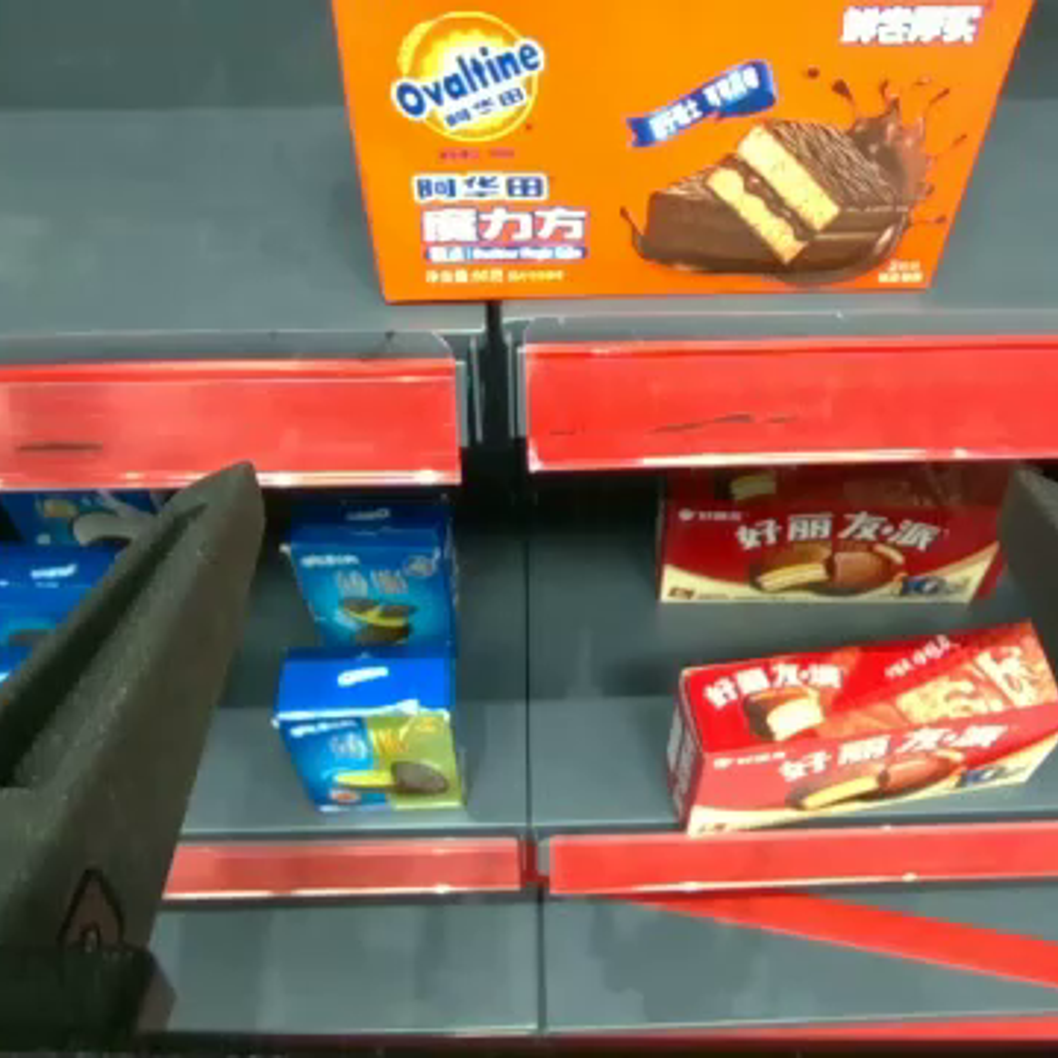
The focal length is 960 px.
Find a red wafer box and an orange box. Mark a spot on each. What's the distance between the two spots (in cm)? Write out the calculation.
Red wafer box: at (850, 730), depth ~ 55.9 cm
Orange box: at (621, 148), depth ~ 27.6 cm
Gap in the image plane ~ 27.1 cm
Depth gap = 55.9 - 27.6 = 28.3 cm
Total distance = sqrt(gap in the image plane**2 + depth gap**2) = sqrt(27.1**2 + 28.3**2) = 39.2 cm
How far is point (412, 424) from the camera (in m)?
0.315
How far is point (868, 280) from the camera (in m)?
0.311
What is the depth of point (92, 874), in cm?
7.7
